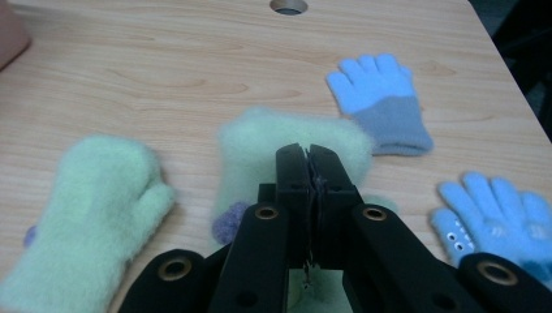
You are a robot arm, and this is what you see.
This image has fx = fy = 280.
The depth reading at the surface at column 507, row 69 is 31 cm.
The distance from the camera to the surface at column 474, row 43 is 33 cm.
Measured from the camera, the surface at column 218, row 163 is 22 cm away.
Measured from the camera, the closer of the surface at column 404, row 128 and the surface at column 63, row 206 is the surface at column 63, row 206.
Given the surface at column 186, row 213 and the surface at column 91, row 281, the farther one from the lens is the surface at column 186, row 213.
